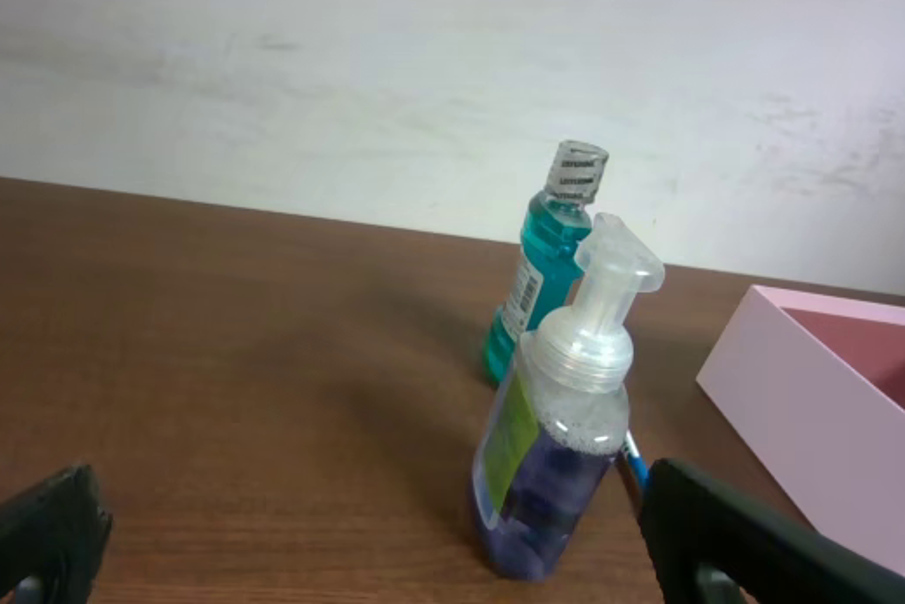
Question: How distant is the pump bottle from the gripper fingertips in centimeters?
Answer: 16.5 centimeters

